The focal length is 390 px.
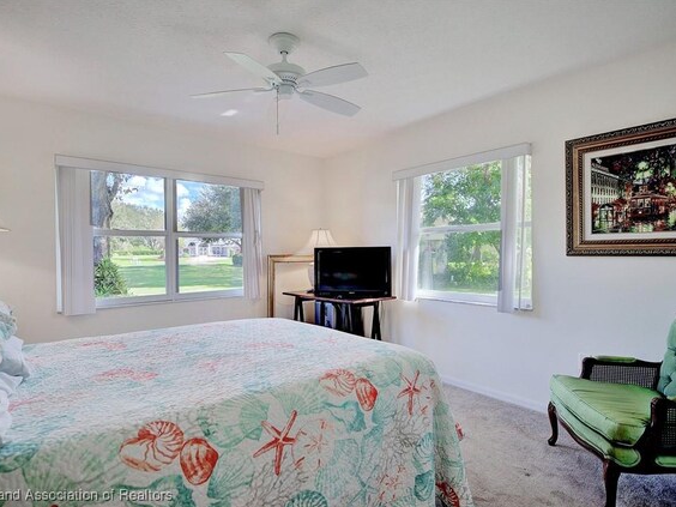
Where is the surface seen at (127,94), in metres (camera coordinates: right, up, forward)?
(-1.62, 1.23, 3.01)

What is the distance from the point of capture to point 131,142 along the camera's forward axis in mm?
3660

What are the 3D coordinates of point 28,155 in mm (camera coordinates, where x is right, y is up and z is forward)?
(-2490, 791, 3145)

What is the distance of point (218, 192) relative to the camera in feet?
14.2

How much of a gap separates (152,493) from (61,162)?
3.17 meters

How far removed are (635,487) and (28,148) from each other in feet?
15.1

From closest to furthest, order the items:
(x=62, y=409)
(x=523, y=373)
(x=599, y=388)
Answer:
(x=62, y=409)
(x=599, y=388)
(x=523, y=373)

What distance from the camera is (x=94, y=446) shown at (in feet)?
3.32

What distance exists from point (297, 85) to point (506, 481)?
2.45m

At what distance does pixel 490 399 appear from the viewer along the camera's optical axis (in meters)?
3.21

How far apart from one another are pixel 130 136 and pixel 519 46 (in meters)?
3.31

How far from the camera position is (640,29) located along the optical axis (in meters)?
2.22

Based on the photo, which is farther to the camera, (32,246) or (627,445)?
(32,246)

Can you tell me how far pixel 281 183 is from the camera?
469 cm

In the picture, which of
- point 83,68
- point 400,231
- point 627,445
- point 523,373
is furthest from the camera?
point 400,231

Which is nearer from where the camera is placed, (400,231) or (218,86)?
(218,86)

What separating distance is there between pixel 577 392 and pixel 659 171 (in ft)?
4.85

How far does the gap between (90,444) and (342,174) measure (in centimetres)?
412

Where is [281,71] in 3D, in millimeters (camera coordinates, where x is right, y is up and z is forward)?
(-319, 1024, 2197)

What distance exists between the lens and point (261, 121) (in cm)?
370

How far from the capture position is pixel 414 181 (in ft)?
12.9

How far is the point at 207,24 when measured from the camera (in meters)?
2.13

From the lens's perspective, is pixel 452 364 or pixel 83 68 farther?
pixel 452 364
